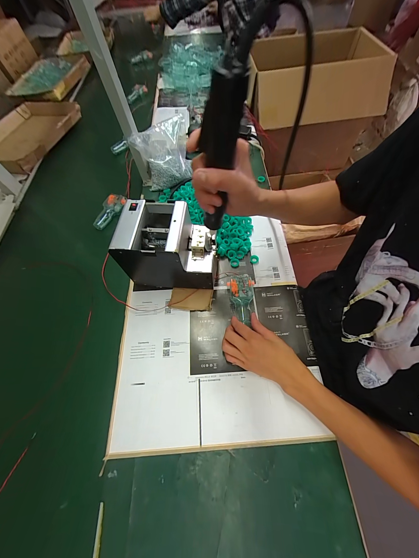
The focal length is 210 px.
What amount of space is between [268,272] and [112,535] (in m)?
0.53

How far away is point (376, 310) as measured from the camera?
0.31 metres

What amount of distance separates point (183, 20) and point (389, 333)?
184.5 centimetres

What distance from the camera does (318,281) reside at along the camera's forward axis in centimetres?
54.3

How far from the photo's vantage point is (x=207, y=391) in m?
0.39

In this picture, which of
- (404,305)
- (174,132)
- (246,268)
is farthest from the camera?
(174,132)

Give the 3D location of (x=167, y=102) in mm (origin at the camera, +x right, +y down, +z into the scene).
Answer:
(-175, -744, 918)

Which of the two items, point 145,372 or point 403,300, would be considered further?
point 145,372

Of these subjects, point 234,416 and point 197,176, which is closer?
point 197,176

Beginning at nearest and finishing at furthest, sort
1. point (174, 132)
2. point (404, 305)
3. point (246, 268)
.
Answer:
point (404, 305), point (246, 268), point (174, 132)

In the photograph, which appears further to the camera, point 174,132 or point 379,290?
point 174,132

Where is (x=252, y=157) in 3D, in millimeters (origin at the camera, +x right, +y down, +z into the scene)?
(150, -415, 726)

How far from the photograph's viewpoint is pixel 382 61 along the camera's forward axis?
847 mm

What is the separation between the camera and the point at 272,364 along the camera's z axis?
35.5 cm

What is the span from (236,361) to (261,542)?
25.1cm

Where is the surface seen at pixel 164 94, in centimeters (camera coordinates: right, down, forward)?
(-19.0, -79.8, 94.3)

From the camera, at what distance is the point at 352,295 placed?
0.36 metres

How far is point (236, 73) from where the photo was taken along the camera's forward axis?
19.3cm

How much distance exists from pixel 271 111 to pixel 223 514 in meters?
1.28

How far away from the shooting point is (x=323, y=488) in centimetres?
31.0

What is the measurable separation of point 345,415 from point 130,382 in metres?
0.38

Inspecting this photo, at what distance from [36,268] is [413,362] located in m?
0.81

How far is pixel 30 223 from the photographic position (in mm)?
701
